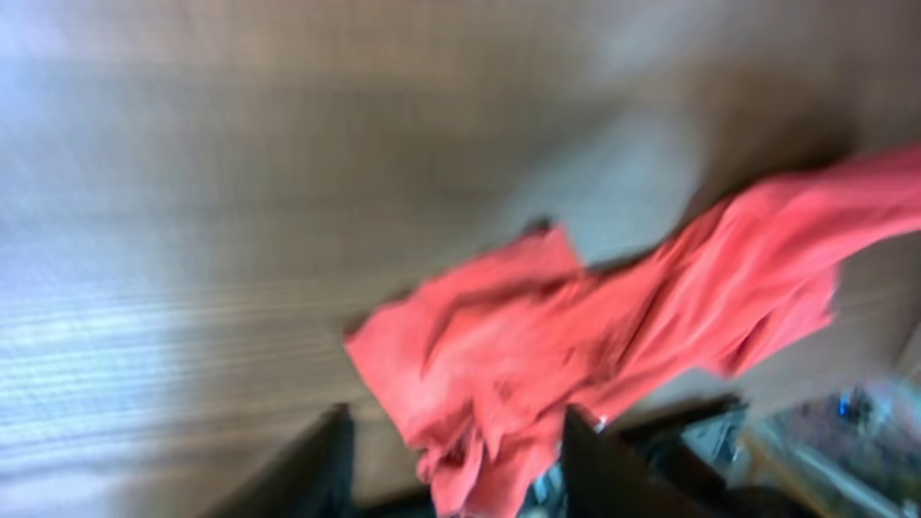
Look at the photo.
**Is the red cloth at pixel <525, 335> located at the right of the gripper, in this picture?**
yes

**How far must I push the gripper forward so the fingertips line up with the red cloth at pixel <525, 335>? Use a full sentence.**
The forward distance from the fingertips along the gripper's axis to the red cloth at pixel <525, 335> is 26.1 centimeters.

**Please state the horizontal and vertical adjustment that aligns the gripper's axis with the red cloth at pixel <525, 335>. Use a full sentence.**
To center the red cloth at pixel <525, 335> on the tool axis, the gripper moves 5.5 centimeters to the right and 16.2 centimeters down.

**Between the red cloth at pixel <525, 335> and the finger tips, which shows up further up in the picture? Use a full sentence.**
The red cloth at pixel <525, 335> is further up in the picture.

